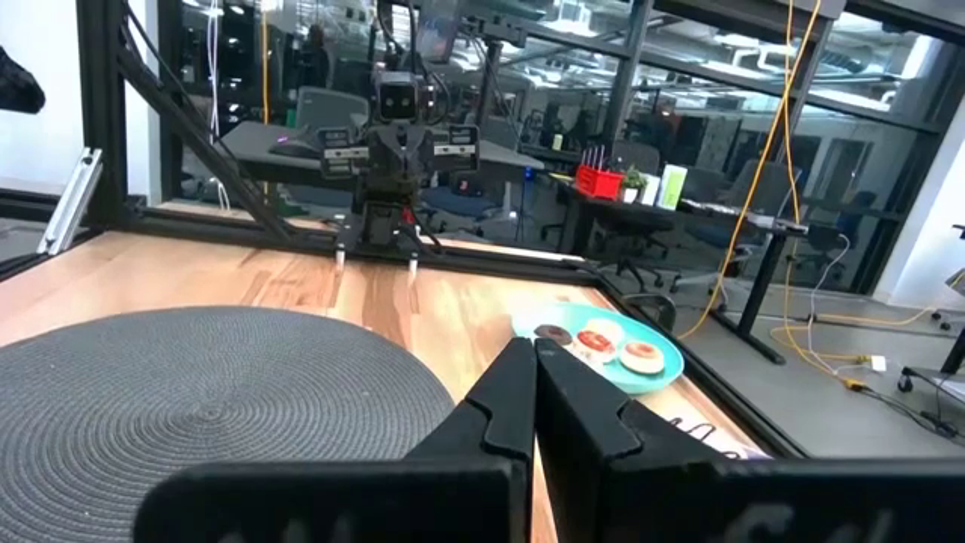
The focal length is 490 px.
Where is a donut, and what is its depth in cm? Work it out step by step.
Location: (641, 356)
Edges: (622, 353), (664, 363)
Span in the image = sqrt((664 - 622)^2 + (363 - 353)^2) = 43 px
True span ≈ 4.8 cm
Distance = focal length * true span / span in the image = 490 * 4.8 / 43 = 54.7 cm
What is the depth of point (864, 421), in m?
2.252
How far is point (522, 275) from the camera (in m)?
0.824
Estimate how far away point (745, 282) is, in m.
3.810
